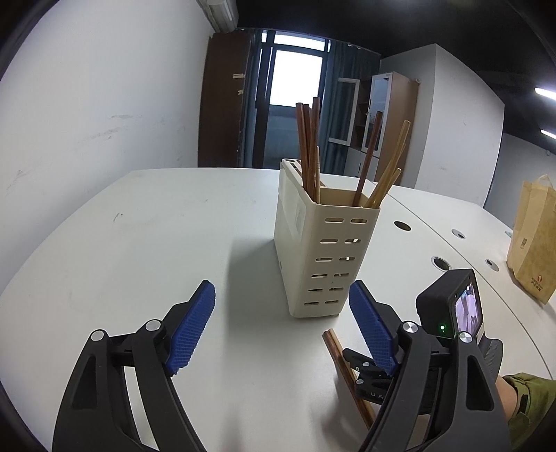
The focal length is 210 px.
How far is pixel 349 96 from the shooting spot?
2.430 meters

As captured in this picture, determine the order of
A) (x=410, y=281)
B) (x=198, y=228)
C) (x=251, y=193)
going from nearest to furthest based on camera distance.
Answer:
(x=410, y=281) → (x=198, y=228) → (x=251, y=193)

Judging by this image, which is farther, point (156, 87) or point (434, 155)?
point (434, 155)

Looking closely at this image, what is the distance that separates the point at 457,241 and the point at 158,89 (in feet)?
5.158

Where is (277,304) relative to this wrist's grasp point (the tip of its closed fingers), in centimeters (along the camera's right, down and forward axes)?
(-0.6, 6.1, 13.7)

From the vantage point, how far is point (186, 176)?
0.698 m

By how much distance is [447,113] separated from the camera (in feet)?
4.876

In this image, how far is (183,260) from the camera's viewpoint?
31.5cm

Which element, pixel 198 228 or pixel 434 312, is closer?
pixel 434 312

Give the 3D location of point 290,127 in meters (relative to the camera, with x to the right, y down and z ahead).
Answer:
(0.124, -1.507, 2.886)

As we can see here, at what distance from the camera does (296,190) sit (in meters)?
0.226

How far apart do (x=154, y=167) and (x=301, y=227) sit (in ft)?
4.013

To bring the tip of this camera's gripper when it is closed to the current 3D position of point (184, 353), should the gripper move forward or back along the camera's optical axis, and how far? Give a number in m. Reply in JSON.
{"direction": "back", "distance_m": 0.062}

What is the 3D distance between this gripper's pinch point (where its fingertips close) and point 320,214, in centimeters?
7.7

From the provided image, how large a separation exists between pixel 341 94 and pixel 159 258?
308.2 cm

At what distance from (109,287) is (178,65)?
153.1cm

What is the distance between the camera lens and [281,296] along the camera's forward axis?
0.280 metres

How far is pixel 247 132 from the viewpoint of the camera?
2757mm

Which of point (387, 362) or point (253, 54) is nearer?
point (387, 362)

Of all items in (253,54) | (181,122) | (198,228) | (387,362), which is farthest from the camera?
(253,54)

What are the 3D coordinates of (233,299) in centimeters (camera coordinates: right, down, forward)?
(-6.3, 9.0, 26.4)

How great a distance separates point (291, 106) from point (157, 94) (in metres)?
2.247

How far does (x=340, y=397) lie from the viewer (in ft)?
0.516

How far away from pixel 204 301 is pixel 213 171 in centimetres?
76.3

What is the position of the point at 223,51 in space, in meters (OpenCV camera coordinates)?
(-0.561, -1.723, 1.474)

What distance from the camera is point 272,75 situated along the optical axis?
2.433 m

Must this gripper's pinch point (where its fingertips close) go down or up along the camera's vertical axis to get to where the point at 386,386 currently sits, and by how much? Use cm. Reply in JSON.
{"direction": "down", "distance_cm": 8.6}
